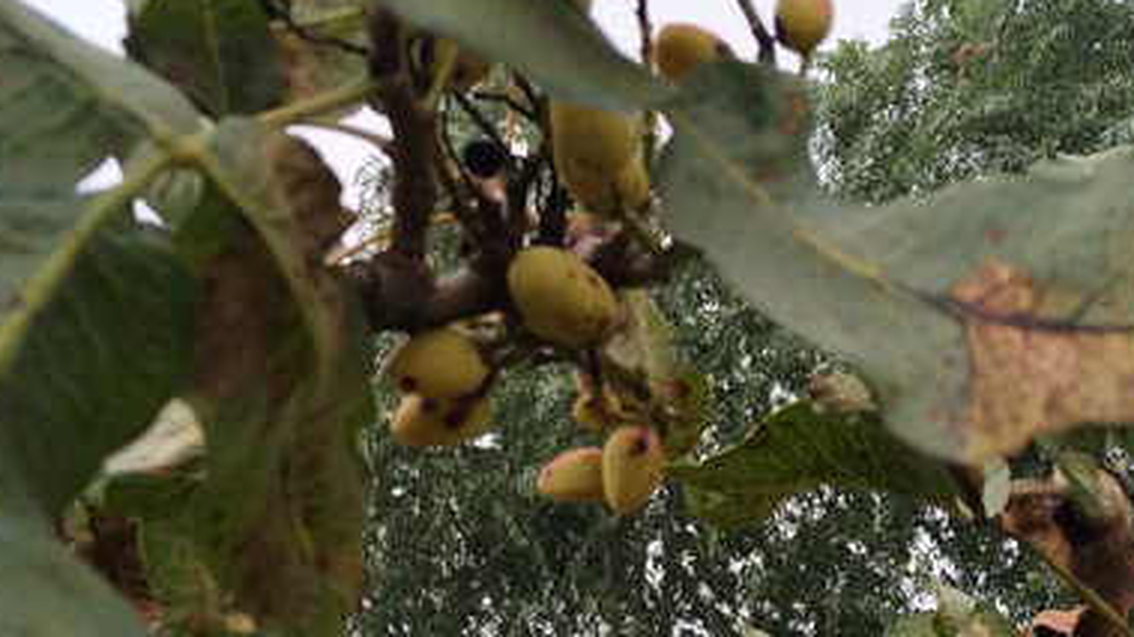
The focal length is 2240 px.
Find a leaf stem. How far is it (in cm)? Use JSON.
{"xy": [321, 103], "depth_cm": 35.4}
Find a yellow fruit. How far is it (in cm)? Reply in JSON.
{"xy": [590, 154], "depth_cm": 38.2}
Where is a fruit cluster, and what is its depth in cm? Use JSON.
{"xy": [602, 213], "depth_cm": 39.5}
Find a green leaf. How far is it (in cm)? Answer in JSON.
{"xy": [979, 279], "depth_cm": 32.7}
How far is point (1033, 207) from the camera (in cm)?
33.4
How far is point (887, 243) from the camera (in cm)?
33.5
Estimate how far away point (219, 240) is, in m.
0.331
